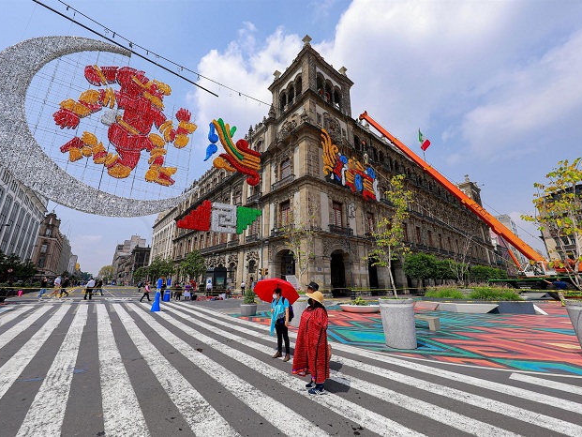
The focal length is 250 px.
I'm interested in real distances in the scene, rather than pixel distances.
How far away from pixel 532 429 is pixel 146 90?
45.0ft

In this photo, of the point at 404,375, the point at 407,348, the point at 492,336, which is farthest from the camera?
the point at 492,336

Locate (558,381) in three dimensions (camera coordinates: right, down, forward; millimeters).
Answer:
(4263, 2596, 4132)

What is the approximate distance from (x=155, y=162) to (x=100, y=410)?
28.5ft

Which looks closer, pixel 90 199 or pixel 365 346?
pixel 365 346

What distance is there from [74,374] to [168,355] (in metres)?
1.63

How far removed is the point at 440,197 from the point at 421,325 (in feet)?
127

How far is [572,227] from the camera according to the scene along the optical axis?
19.2 feet

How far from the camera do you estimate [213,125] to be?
15563 mm

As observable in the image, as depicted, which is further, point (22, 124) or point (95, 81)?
point (95, 81)

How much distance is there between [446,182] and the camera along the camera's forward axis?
25032 mm

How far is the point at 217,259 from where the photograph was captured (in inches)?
1255

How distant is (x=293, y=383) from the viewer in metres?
4.05

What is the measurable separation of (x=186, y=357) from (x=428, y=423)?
4.57 metres

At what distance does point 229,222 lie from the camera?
21.9 m

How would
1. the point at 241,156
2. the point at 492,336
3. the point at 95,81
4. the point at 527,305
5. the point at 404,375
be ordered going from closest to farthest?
the point at 404,375
the point at 492,336
the point at 95,81
the point at 527,305
the point at 241,156

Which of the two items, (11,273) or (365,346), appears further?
(11,273)

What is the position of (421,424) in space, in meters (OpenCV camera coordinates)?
(1.46, 2.31, 2.86)

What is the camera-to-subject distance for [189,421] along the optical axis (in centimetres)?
284

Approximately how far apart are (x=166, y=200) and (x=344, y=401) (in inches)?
355

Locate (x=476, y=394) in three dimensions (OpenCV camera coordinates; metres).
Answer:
(2.62, 2.49, 3.63)

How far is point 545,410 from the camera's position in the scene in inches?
125

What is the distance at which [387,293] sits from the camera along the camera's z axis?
25518 mm
